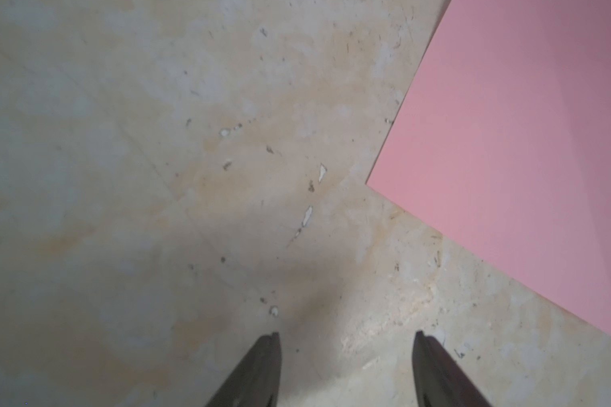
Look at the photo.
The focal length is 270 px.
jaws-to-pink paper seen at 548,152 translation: Right 0.137 metres, up 0.029 metres and forward 0.105 metres
